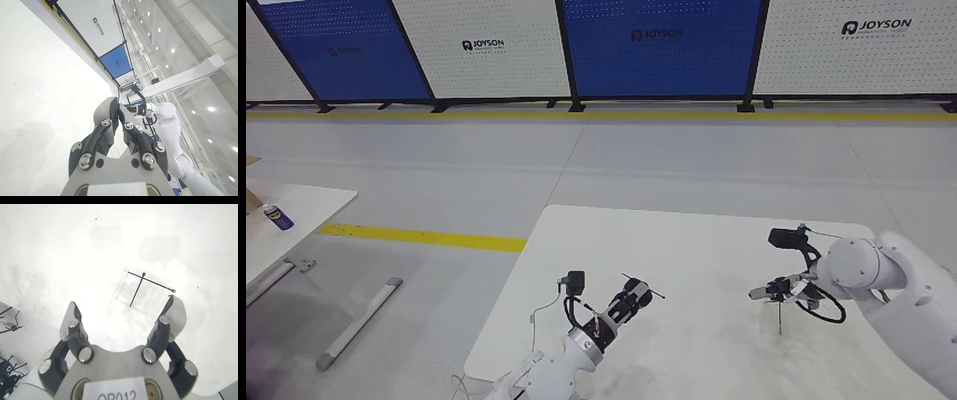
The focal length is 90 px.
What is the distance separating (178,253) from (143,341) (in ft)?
0.742

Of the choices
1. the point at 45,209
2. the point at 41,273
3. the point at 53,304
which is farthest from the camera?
the point at 53,304

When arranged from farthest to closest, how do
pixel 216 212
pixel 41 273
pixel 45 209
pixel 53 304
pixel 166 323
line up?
pixel 53 304 → pixel 41 273 → pixel 45 209 → pixel 216 212 → pixel 166 323

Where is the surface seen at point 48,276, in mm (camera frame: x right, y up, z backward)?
(-217, 65, -248)

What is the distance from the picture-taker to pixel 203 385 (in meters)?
0.234

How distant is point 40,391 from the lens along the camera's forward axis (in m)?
0.312

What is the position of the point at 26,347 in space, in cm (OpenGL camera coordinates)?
(-251.5, -131.6, -217.3)

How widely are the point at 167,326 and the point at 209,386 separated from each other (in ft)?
1.141

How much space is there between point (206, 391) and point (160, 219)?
0.458m

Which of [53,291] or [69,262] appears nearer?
[69,262]

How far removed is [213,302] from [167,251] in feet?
0.448

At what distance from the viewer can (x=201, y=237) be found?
0.137m

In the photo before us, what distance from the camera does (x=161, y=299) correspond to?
188 mm

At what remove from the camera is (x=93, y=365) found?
5.2cm

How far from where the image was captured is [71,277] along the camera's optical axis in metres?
0.229

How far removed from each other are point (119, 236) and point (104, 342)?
301 mm

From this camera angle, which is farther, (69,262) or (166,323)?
(69,262)

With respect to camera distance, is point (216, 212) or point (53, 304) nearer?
point (216, 212)

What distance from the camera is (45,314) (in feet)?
1.014

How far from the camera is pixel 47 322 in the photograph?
0.322 m

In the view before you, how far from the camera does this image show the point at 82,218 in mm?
171

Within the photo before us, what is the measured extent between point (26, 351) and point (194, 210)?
386.1 centimetres

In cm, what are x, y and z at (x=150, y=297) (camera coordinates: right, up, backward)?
(6.9, 0.2, -19.3)
